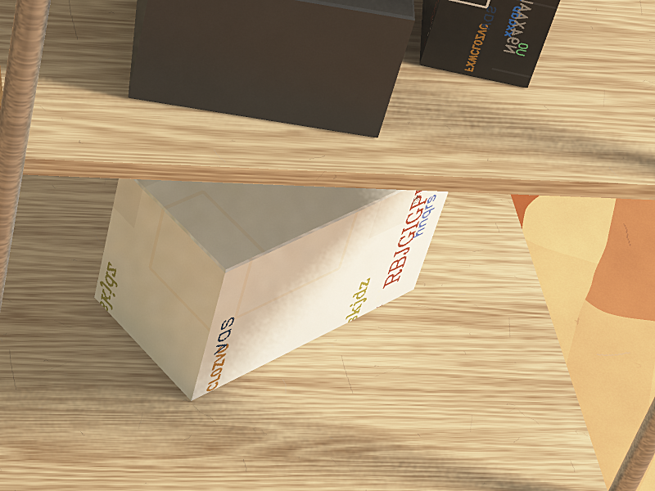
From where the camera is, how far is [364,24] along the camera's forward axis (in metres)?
0.690

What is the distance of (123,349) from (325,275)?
0.296ft

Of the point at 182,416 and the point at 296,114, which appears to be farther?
the point at 182,416

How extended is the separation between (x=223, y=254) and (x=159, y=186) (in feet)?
0.141

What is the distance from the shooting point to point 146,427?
33.66 inches

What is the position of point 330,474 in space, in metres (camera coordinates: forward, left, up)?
(0.859, -0.001, -0.093)

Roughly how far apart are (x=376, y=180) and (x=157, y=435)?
190mm

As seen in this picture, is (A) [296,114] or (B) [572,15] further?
(B) [572,15]

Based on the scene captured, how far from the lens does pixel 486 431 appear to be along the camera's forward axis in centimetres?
89.4

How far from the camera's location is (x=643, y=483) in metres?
0.903

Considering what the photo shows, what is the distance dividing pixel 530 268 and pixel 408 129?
0.834ft

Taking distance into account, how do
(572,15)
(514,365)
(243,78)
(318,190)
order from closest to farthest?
(243,78)
(572,15)
(318,190)
(514,365)

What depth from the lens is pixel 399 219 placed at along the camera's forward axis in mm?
889

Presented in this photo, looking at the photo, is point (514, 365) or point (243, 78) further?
point (514, 365)

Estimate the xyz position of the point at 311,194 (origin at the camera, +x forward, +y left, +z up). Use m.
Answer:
(0.859, 0.006, 0.021)

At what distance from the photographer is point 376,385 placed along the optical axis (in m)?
0.900

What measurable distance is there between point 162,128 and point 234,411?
0.652 ft

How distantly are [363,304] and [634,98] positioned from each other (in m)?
0.193

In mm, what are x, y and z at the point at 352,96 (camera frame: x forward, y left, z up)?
(712, -8, 50)

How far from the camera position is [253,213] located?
0.843 meters

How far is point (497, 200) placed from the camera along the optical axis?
1.002 m

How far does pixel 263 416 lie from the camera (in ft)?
2.865

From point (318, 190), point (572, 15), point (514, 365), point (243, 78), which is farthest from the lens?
point (514, 365)
